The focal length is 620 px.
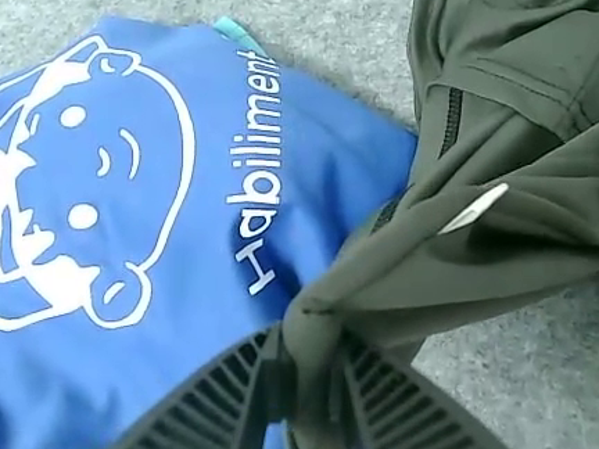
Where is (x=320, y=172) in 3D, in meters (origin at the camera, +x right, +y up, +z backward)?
(0.008, 0.020, -0.243)

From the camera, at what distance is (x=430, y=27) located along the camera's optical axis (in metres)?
0.278

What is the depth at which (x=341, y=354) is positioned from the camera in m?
0.121

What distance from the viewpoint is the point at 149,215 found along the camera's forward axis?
24.5 centimetres

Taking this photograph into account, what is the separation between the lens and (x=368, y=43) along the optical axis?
31.7cm

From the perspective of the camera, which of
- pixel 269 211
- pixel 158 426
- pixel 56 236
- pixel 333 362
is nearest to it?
pixel 158 426

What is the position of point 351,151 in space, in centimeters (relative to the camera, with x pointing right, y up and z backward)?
(2.1, 3.0, -25.3)

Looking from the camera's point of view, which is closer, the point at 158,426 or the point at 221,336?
the point at 158,426

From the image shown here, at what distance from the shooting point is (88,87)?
0.889ft

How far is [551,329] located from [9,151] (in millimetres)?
240

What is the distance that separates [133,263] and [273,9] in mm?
167

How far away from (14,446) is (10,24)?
10.03 inches

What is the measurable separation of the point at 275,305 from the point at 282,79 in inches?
3.87

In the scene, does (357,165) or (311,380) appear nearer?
(311,380)

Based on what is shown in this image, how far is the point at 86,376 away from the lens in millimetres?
256

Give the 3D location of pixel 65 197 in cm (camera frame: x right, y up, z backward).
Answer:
(-9.3, 1.1, -25.7)

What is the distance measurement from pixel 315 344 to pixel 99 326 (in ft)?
0.505

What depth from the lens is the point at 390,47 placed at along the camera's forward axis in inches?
12.32

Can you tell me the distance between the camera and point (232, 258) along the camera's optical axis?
231 millimetres

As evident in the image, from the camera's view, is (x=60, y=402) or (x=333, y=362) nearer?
(x=333, y=362)

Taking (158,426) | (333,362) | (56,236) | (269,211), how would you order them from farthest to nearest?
(56,236), (269,211), (333,362), (158,426)

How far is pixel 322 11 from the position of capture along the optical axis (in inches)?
12.97
